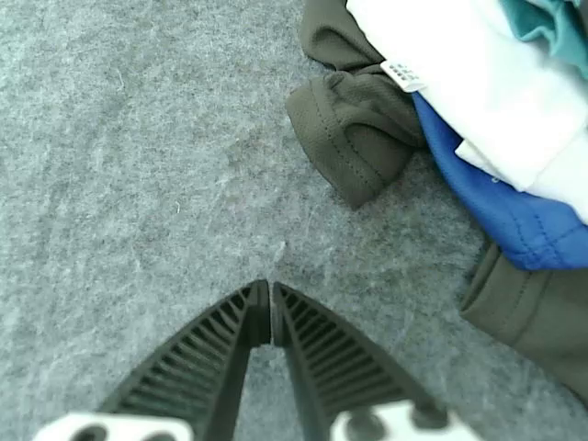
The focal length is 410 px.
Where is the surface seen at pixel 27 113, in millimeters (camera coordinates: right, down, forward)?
(-118, -48, 185)

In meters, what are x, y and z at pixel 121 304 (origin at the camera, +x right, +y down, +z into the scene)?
(-0.065, 0.031, 0.158)

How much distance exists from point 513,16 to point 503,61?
1.4cm

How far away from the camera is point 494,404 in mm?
150

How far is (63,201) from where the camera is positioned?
6.75 inches

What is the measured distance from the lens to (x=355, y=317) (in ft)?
0.522

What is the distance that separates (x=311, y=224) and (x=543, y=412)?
109 mm

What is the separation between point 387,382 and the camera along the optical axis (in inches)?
3.39

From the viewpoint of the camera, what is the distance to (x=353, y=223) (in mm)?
172

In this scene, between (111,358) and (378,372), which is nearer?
(378,372)

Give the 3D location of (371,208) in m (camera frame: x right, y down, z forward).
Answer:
(0.033, -0.006, 0.175)

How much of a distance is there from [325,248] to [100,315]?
9.0 centimetres

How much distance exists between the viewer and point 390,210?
0.175m

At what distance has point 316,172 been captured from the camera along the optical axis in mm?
180

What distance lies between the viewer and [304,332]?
105 millimetres

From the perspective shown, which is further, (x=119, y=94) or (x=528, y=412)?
(x=119, y=94)

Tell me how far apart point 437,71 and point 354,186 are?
0.164 ft

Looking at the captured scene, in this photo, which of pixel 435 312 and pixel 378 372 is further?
pixel 435 312

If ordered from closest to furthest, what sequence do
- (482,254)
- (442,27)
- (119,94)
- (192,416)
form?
(192,416) → (442,27) → (482,254) → (119,94)

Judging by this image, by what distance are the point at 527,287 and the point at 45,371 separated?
173 mm

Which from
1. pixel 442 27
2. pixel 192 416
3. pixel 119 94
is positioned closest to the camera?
pixel 192 416

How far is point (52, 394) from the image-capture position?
0.146 metres

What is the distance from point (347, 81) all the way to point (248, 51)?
6.1cm
